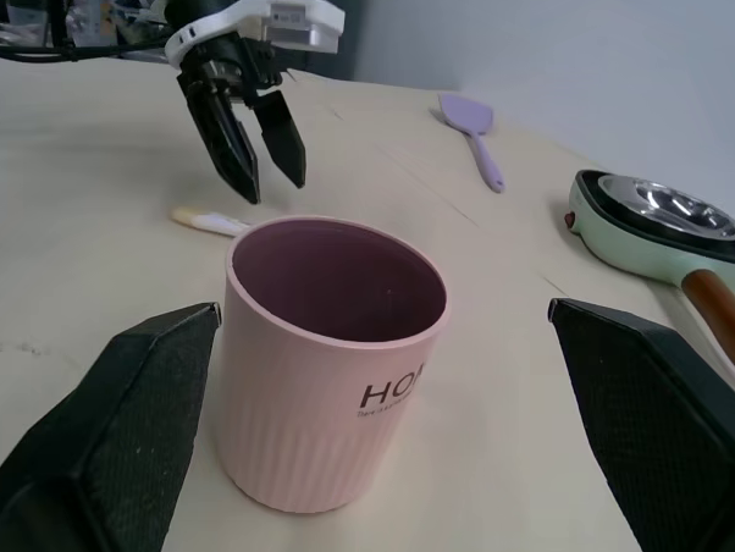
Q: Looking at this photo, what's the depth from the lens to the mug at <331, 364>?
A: Roughly 148 millimeters.
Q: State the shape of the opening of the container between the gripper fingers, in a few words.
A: Round
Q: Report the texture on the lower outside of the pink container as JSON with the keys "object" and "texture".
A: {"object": "pink container", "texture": "vertical ridges"}
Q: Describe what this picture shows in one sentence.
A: A pink container stands on a pale table between black gripper fingers, with another robot gripper, a purple spatula, a brush-like item and a green electric cooker with a brown handle around it.
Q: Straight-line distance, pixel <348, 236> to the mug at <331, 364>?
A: Roughly 73 millimeters.
